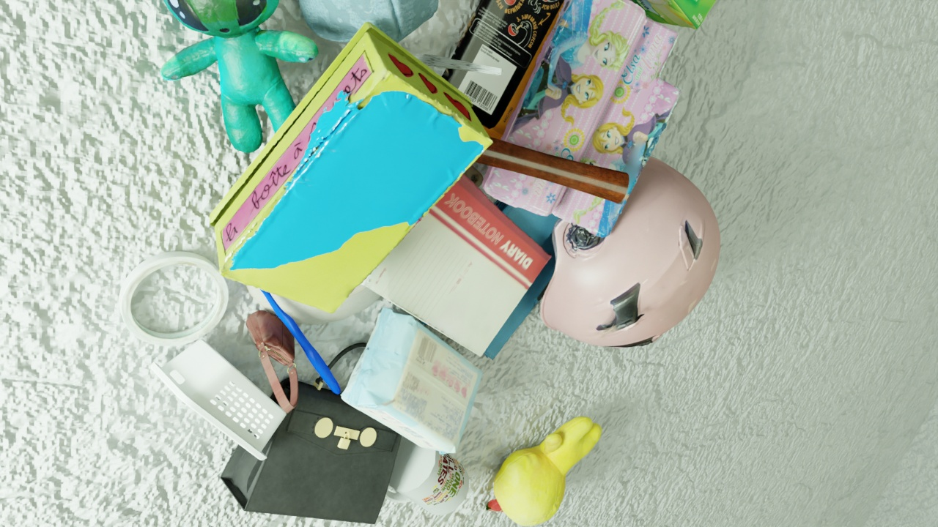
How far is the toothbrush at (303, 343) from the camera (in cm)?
68.0
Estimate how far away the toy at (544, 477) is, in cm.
100.2
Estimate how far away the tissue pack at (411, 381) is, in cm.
77.8
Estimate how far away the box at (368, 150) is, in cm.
55.2
